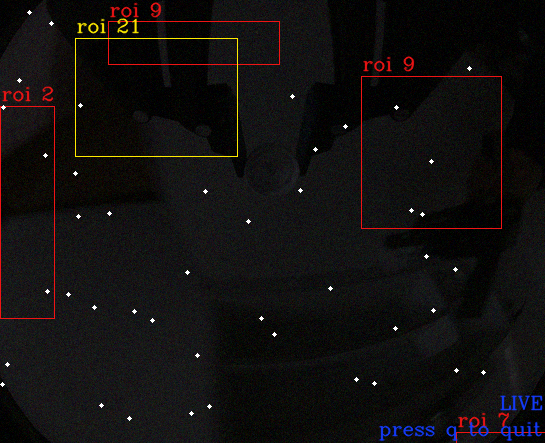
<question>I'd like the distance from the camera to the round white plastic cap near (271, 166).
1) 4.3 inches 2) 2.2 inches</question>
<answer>1</answer>
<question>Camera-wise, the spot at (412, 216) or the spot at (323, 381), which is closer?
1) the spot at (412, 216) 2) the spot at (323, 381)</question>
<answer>1</answer>
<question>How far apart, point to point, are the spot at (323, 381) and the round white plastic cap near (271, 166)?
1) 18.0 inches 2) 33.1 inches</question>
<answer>1</answer>
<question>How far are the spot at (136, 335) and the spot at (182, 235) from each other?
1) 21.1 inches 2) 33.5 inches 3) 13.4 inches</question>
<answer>3</answer>
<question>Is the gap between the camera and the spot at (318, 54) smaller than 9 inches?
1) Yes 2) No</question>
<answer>1</answer>
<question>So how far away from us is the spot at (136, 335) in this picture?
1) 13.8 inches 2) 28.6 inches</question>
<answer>1</answer>
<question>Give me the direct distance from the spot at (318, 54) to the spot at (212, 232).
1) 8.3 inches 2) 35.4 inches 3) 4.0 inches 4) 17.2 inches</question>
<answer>1</answer>
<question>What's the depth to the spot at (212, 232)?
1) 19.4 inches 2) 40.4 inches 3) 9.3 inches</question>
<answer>3</answer>
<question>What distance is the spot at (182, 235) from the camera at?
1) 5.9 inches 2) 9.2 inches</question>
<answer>2</answer>
